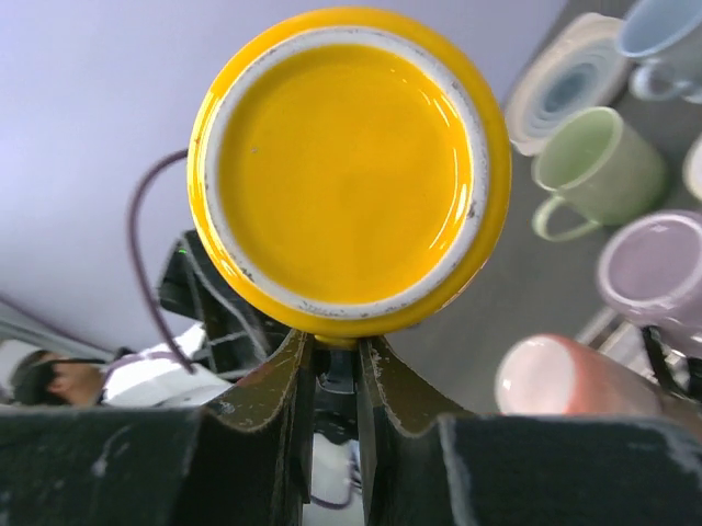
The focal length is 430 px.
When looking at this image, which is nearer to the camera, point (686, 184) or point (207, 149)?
point (207, 149)

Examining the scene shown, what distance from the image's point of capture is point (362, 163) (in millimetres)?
101

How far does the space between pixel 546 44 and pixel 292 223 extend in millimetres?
772

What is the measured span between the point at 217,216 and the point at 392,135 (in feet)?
0.148

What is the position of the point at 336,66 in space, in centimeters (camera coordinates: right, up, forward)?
(-0.3, 4.6, 9.8)

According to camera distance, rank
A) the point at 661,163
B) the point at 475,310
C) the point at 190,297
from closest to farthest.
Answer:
the point at 190,297
the point at 661,163
the point at 475,310

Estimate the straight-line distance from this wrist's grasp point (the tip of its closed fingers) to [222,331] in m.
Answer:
0.152

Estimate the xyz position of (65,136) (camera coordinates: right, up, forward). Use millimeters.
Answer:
(-429, 196, 639)

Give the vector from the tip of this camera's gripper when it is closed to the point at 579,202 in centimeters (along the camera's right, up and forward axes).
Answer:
(21.8, 8.1, 25.1)

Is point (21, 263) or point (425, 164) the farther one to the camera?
point (21, 263)

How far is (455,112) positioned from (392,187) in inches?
0.87

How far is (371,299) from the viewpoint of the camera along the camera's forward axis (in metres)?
0.104

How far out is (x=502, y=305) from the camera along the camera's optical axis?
516 mm

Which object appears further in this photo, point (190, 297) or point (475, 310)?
point (475, 310)

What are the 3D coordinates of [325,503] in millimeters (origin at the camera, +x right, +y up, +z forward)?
(-38, -353, 635)

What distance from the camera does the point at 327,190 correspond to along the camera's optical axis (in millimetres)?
102

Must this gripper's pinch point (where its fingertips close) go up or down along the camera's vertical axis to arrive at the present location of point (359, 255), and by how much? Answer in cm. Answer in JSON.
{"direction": "up", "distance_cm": 2.3}

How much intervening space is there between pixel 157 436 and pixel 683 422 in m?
0.392

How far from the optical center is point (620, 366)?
12.89 inches

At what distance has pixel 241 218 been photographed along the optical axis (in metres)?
0.103

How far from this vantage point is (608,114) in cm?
38.7

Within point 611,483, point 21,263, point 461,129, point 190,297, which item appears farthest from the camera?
point 21,263

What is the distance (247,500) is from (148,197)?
0.729 m

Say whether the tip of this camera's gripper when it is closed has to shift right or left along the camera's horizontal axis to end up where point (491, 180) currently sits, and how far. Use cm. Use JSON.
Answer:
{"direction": "right", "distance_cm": 3.7}

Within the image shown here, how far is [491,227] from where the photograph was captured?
103 millimetres

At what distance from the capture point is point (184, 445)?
3.2 centimetres

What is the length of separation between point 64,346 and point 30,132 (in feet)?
1.173
